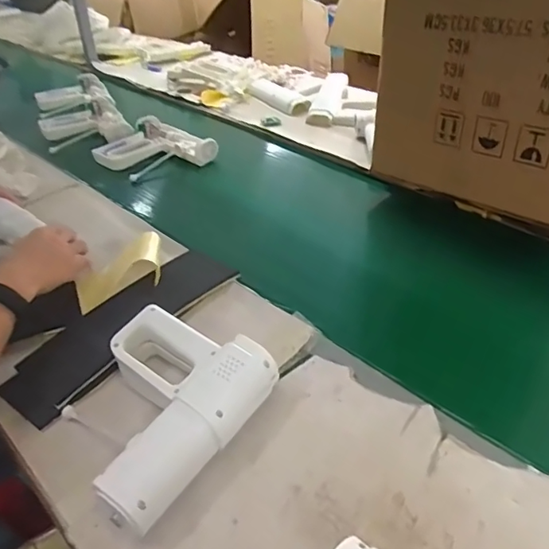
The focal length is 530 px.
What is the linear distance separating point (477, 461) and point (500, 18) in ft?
1.86

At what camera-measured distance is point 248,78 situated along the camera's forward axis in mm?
1509

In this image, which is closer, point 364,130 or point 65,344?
point 65,344

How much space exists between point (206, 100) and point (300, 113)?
31.5 centimetres

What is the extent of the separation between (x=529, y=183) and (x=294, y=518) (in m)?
0.56

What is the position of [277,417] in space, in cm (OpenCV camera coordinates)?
(0.3, 15.0, 55.9)

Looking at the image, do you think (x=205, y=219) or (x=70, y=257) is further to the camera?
(x=205, y=219)

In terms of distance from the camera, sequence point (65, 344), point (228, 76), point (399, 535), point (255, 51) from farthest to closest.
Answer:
point (255, 51) > point (228, 76) > point (65, 344) > point (399, 535)

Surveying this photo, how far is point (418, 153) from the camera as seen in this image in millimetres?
873

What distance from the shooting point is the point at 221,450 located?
1.723 ft

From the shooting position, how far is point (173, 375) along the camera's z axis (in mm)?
628

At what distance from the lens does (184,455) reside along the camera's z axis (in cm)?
49.9

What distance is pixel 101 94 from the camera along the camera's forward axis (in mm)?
1534

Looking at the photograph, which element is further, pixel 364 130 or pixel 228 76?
pixel 228 76

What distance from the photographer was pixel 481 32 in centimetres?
72.4

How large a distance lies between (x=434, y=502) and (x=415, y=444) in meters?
0.06

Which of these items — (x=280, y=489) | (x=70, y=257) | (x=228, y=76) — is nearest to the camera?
(x=280, y=489)

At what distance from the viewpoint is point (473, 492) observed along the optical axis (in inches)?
18.96

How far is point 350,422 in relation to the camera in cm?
55.3

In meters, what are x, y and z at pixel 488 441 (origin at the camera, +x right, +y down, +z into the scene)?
(0.210, 0.165, 0.524)

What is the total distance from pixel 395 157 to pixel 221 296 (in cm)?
40.0

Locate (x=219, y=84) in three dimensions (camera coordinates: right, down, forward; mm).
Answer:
(-152, -529, 1487)

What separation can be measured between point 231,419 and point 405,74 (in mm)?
606
